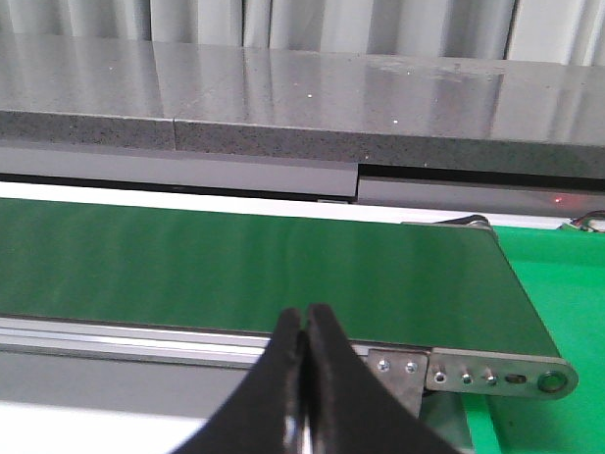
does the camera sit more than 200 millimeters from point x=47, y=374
Yep
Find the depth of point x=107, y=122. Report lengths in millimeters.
Around 562 millimeters.
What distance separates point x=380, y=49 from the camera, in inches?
Close to 44 inches.
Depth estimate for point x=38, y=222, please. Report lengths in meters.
Somewhere near 0.39 meters.
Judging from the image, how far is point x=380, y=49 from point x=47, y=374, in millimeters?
Roughly 992 millimeters.
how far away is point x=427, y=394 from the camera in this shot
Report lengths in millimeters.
It's 297 millimeters away.
